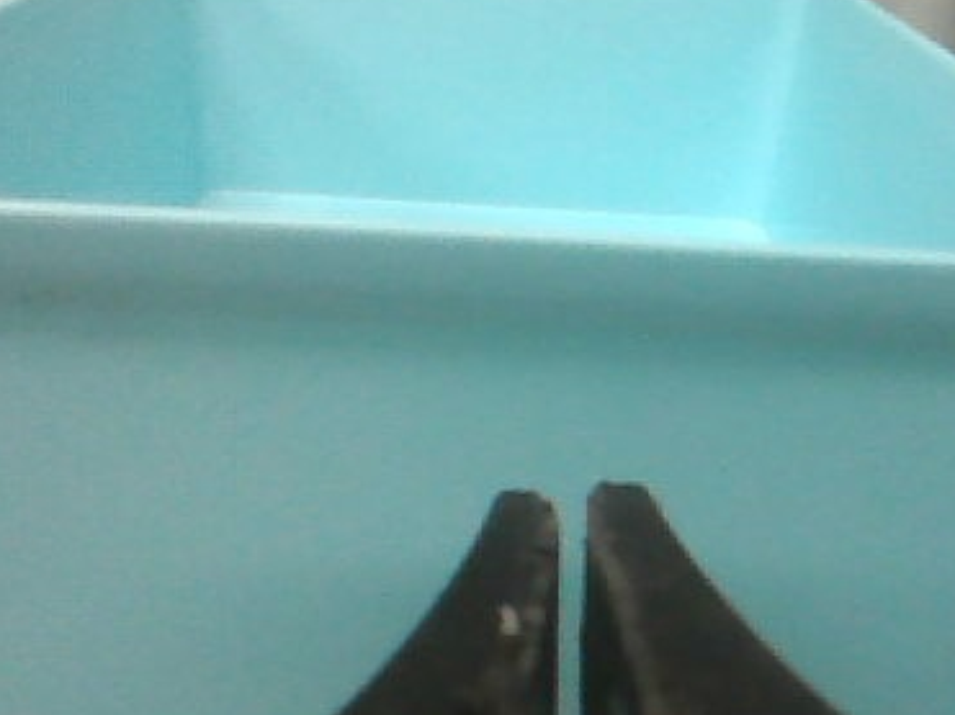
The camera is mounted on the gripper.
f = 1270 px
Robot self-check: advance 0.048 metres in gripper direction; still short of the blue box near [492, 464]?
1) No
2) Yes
2)
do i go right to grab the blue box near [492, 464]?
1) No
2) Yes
1)
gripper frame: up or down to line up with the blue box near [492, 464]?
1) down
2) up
1)
